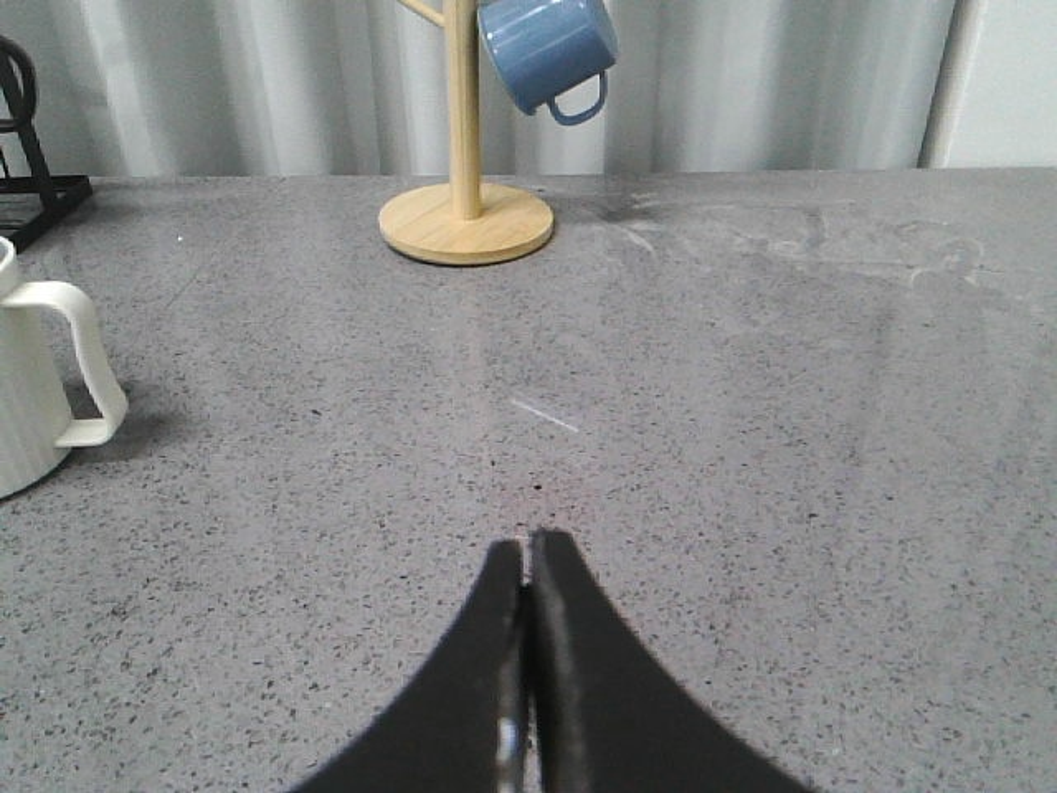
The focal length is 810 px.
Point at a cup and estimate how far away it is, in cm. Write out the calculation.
Position in the image: (549, 45)
Edges: (494, 62), (613, 62)
Apparent size = 613 - 494 = 119 px
Physical size ≈ 7.6 cm
Depth = focal length × physical size / apparent size = 810 × 7.6 / 119 = 51.7 cm
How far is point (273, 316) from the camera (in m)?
0.493
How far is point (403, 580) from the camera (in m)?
0.311
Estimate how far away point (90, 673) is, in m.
0.278
